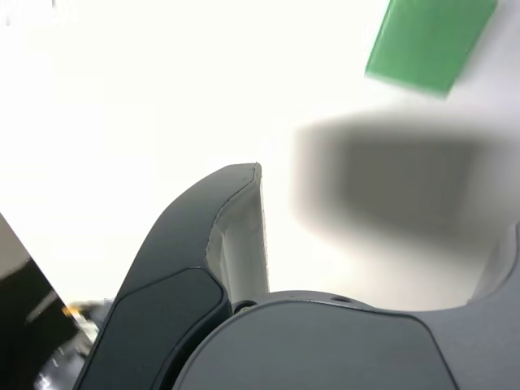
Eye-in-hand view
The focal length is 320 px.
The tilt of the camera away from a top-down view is 37 degrees.
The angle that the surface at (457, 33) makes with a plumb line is 87 degrees.
